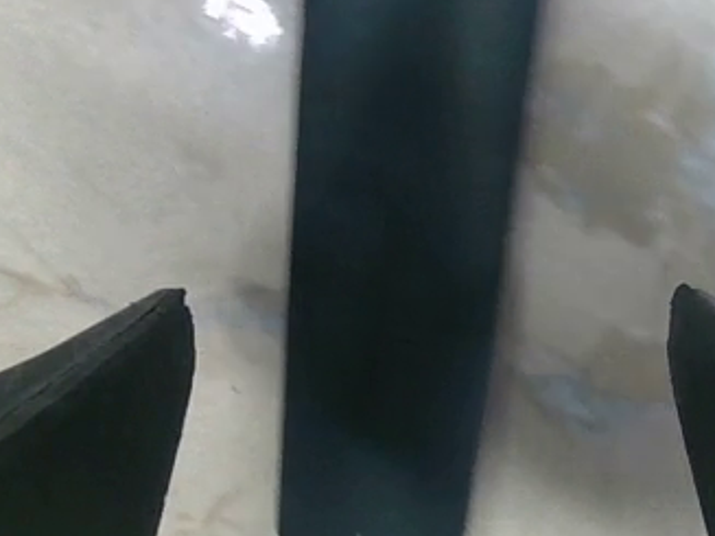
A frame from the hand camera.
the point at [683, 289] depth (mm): 142
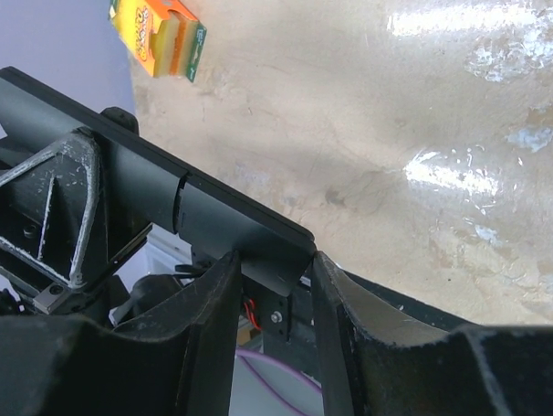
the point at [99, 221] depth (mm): 161
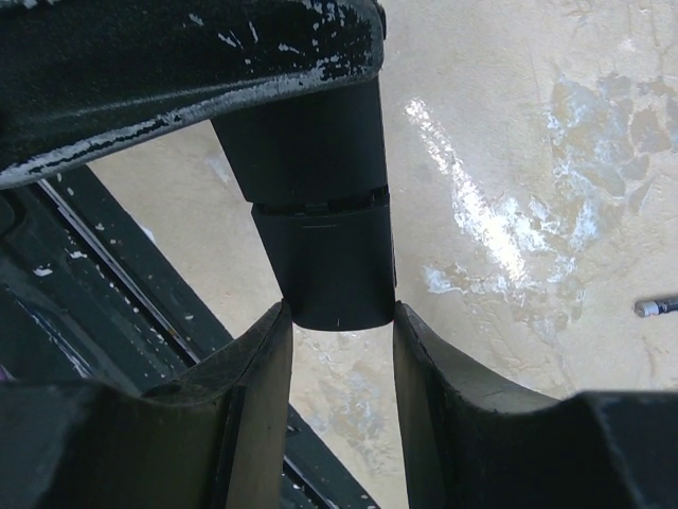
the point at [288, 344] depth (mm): 128
